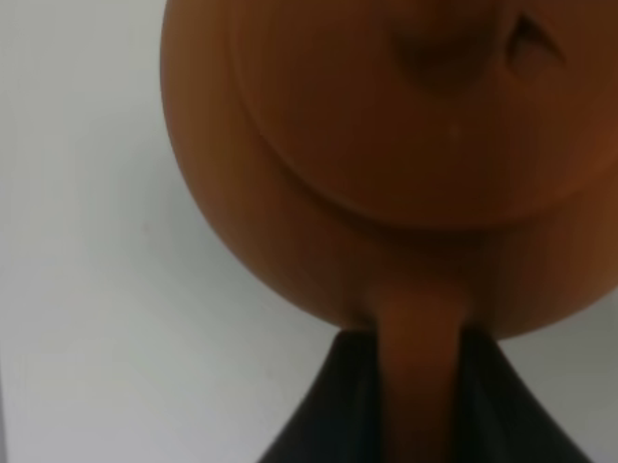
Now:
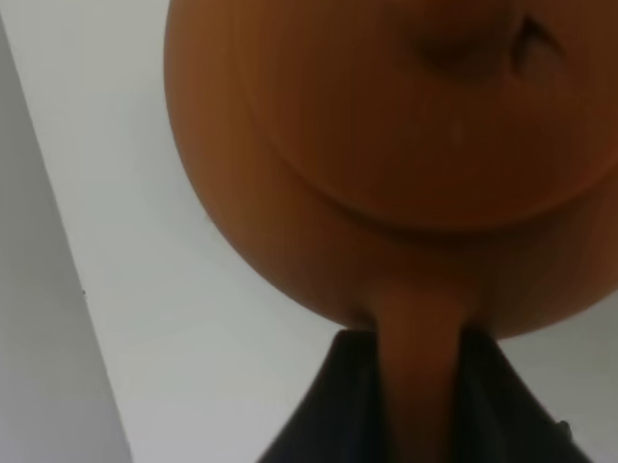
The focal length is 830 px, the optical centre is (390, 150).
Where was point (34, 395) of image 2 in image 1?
out of view
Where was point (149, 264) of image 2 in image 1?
[66, 244]
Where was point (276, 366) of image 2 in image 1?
[182, 372]
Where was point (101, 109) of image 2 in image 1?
[51, 77]
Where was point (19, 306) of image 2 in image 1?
out of view
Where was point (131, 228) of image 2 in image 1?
[55, 204]
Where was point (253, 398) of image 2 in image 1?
[149, 401]
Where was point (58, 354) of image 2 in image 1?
out of view
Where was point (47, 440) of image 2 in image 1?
out of view
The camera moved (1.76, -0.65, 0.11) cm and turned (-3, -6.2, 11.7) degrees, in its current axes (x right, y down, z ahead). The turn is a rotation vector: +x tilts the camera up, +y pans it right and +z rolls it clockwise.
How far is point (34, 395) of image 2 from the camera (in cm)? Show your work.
In image 1: out of view, so can't triangulate
Depth by eye ≈ 41.3 cm
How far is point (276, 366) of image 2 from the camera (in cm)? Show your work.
In image 1: (182, 372)
Lens distortion: small
Without the rotation = (182, 372) rotated by (3, 6.2, -11.7) degrees = (320, 350)
Disparity in x = 320 − 276 = 44 px
Pixels from centre = 320 − 390 = -70 px
Depth = (focal length × move right − pixels from centre × move ahead) / disparity = (830 × 1.76 − (-70) × 0.11) / 44 = (1460.8 − (-7.7)) / 44 = 1468.5 / 44 = 33.4 cm
